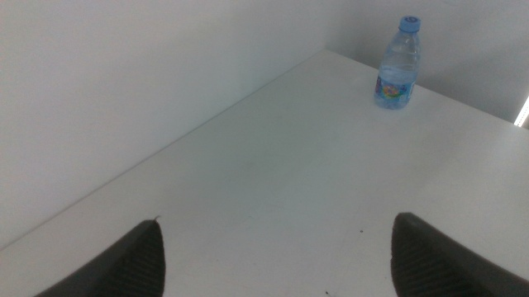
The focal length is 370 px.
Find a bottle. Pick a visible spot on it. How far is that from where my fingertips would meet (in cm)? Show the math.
Where the fingertips would meet: pixel (276, 246), depth ≈ 11.9 cm
Bottle: pixel (399, 65), depth ≈ 62.3 cm
Forward = object depth - fingertip depth = 62.3 - 11.9 = 50.4 cm
Right of the fingertips ≈ 22.0 cm
Down from the fingertips ≈ -17.0 cm
Distance = √(forward² + right² + down²) = √(50.4² + 22.0² + (-17.0)²) = 57.6 cm
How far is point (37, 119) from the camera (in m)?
0.476
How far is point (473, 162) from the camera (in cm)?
61.5
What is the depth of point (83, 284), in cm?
8.1
